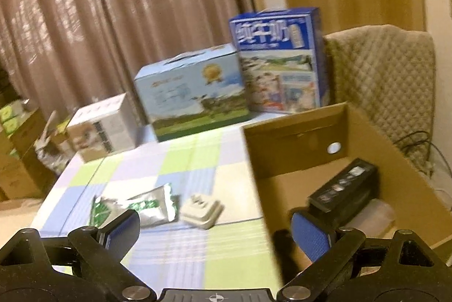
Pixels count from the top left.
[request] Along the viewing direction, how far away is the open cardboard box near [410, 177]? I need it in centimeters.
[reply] 29.9 centimeters
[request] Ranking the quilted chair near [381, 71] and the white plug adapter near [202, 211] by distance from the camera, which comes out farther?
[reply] the quilted chair
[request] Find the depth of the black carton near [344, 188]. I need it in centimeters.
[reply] 36.5 centimeters
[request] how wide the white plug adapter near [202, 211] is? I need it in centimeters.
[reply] 6.9 centimeters
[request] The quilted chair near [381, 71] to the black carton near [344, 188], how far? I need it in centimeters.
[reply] 54.3 centimeters
